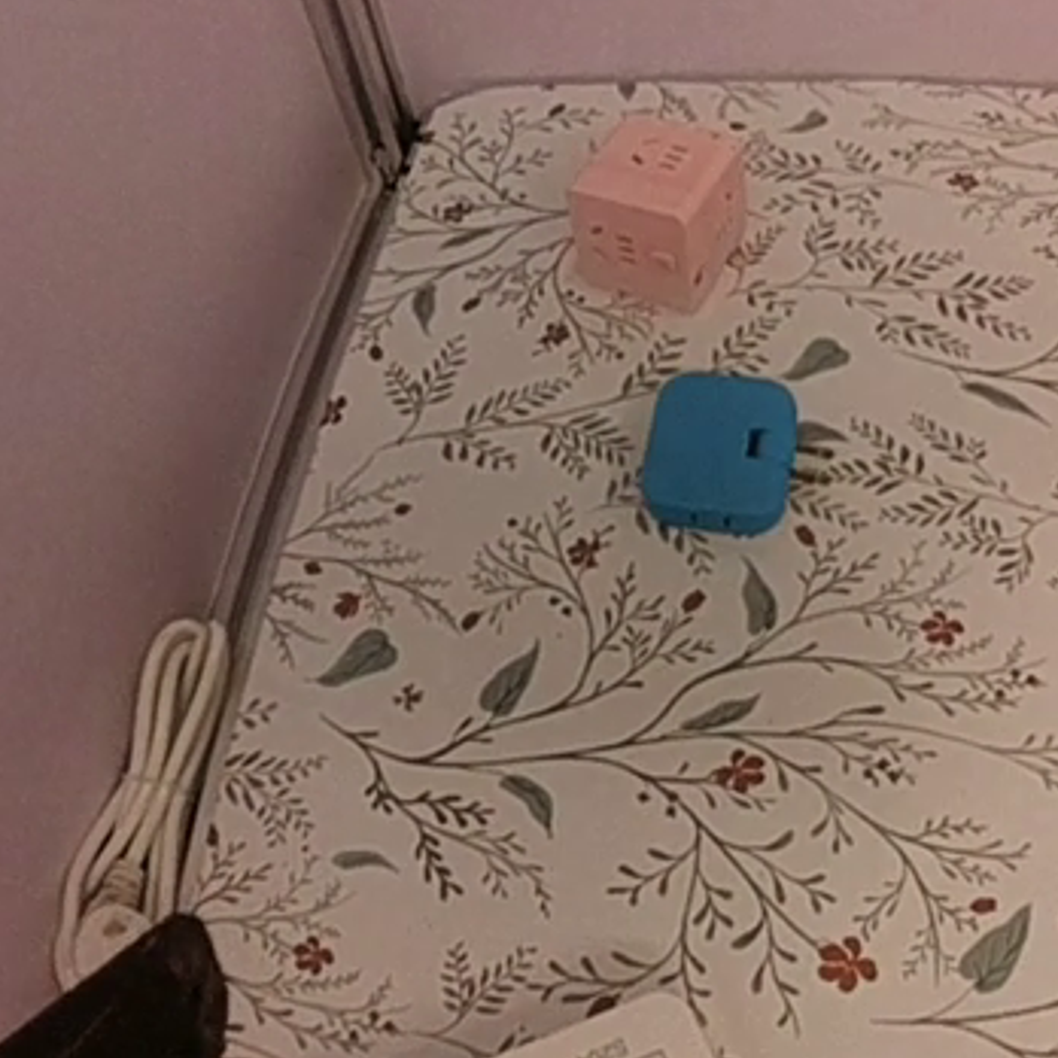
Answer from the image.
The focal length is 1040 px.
Input: Reading the image line by line, starting at the top like a page of text, which of the pink cube seen at (658, 199) or the small blue block seen at (725, 430) comes earlier?
Output: the pink cube
Input: Reading the image line by line, starting at the top like a page of text, which of the pink cube seen at (658, 199) or the small blue block seen at (725, 430) comes later?
Output: the small blue block
